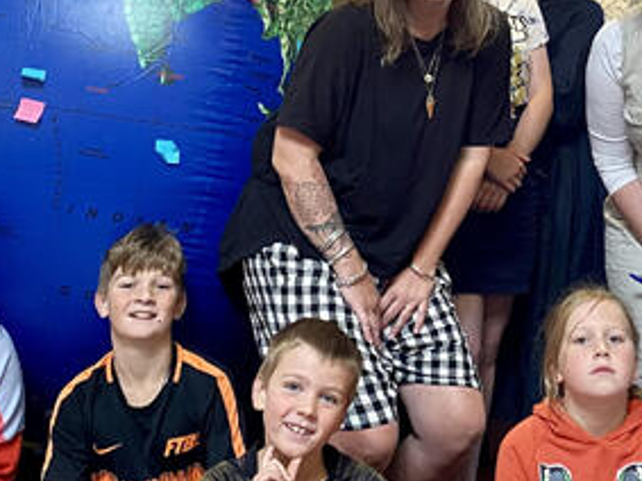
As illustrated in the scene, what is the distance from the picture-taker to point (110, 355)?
245cm

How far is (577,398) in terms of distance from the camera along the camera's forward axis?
74.2 inches

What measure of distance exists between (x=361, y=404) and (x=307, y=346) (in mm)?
478

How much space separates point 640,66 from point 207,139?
83cm

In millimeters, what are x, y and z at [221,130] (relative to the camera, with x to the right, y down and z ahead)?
(-181, -205, 2412)

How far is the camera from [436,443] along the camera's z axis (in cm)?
241

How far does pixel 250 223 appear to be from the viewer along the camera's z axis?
237 cm

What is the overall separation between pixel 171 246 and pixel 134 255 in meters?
0.07

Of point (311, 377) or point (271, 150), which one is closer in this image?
point (311, 377)

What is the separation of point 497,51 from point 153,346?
2.72 ft

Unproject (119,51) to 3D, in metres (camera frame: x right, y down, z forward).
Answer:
(-0.36, -0.35, 2.38)

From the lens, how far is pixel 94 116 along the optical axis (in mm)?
2373

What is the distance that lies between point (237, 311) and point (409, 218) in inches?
15.2

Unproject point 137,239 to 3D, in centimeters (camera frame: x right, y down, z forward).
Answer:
(-32, -1, 235)

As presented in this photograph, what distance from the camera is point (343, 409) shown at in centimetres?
190

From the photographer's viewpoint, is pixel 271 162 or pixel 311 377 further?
pixel 271 162

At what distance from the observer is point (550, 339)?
1.91 meters

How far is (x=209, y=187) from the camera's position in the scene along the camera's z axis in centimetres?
242

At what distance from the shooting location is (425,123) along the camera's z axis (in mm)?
2354

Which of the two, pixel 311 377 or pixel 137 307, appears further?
pixel 137 307

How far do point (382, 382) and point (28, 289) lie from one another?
0.67 m
